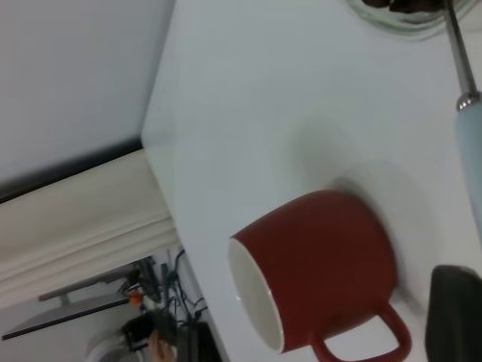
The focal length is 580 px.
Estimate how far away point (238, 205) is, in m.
0.62
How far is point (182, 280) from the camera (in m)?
1.50
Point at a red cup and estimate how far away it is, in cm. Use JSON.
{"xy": [314, 265], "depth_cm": 34.9}
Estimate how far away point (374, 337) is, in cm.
44.0
